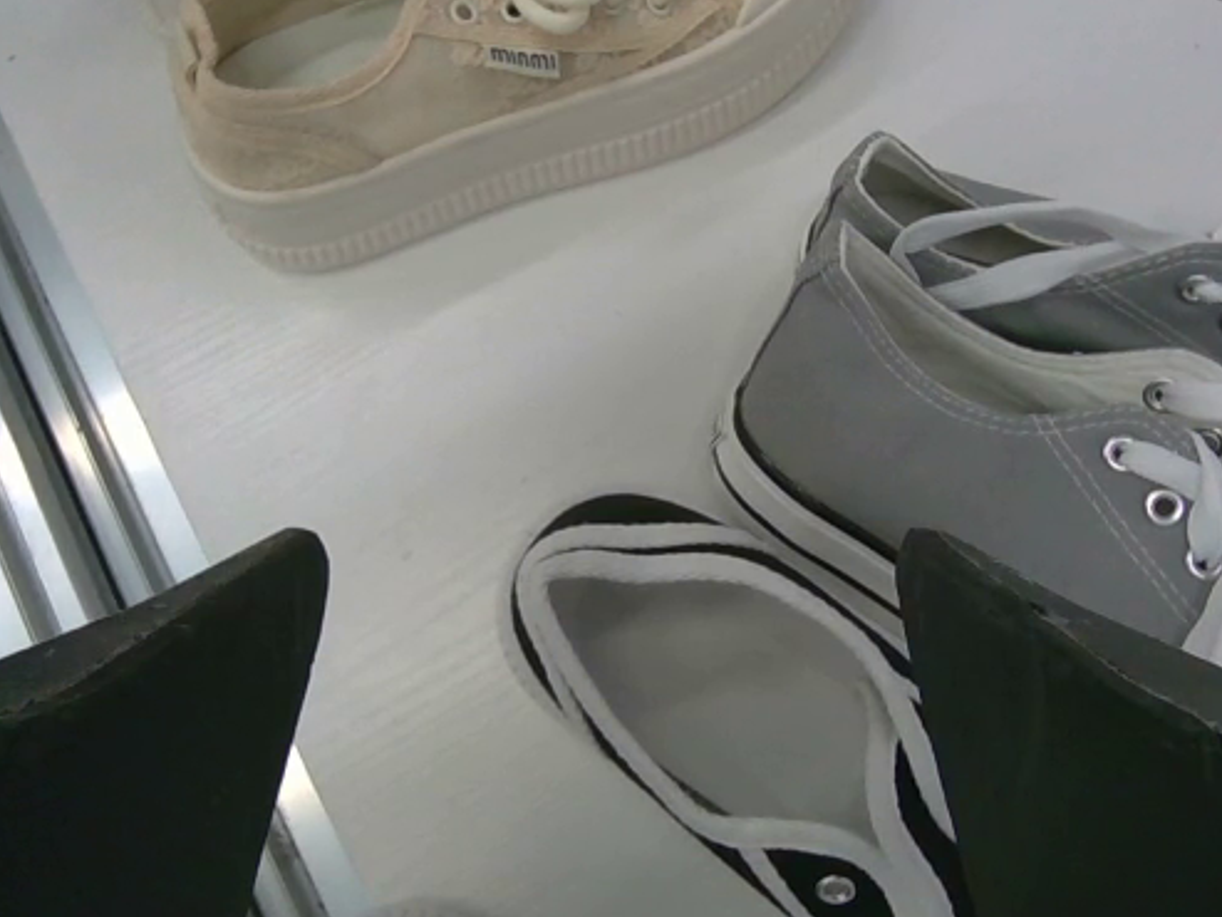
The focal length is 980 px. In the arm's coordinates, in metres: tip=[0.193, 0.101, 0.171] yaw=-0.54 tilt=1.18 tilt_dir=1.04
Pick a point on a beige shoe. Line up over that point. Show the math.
Beige shoe: pixel (442, 55)
Going straight down, the gripper lands at: (623, 650)
Error right in the image ≈ -0.054 m
Error up in the image ≈ 0.168 m
Image right, in the arm's axes = (cos(yaw), sin(yaw)) = (cos(-0.54), sin(-0.54)) = (0.858, -0.514)
Image up, in the arm's axes = (-sin(yaw), cos(yaw)) = (0.514, 0.858)
Move = error right × image right + error up × image up = -0.054 × (0.858, -0.514) + 0.168 × (0.514, 0.858) = (0.040, 0.172) m
Target = tip + move = (0.193, 0.101) + (0.040, 0.172) = (0.233, 0.273) m
Distance to move = √(0.040² + 0.172²) = 0.177 m
Already lined up (within 0.02 m)? 0.177 ≥ 0.02, so no
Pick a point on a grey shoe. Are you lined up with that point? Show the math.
Grey shoe: pixel (1136, 482)
Going straight down, the gripper lands at: (623, 650)
Error right in the image ≈ 0.127 m
Error up in the image ≈ 0.034 m
Image right, in the arm's axes = (cos(yaw), sin(yaw)) = (cos(-0.54), sin(-0.54)) = (0.858, -0.514)
Image up, in the arm's axes = (-sin(yaw), cos(yaw)) = (0.514, 0.858)
Move = error right × image right + error up × image up = 0.127 × (0.858, -0.514) + 0.034 × (0.514, 0.858) = (0.126, -0.036) m
Target = tip + move = (0.193, 0.101) + (0.126, -0.036) = (0.319, 0.065) m
Distance to move = √(0.126² + (-0.036)²) = 0.131 m
Lined up (within 0.02 m)? 0.131 ≥ 0.02, so no
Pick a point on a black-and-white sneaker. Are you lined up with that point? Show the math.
Black-and-white sneaker: pixel (757, 707)
Going straight down, the gripper lands at: (623, 650)
Error right in the image ≈ 0.041 m
Error up in the image ≈ -0.018 m
Image right, in the arm's axes = (cos(yaw), sin(yaw)) = (cos(-0.54), sin(-0.54)) = (0.858, -0.514)
Image up, in the arm's axes = (-sin(yaw), cos(yaw)) = (0.514, 0.858)
Move = error right × image right + error up × image up = 0.041 × (0.858, -0.514) + (-0.018) × (0.514, 0.858) = (0.026, -0.037) m
Target = tip + move = (0.193, 0.101) + (0.026, -0.037) = (0.219, 0.064) m
Distance to move = √(0.026² + (-0.037)²) = 0.045 m
Lined up (within 0.02 m)? 0.045 ≥ 0.02, so no
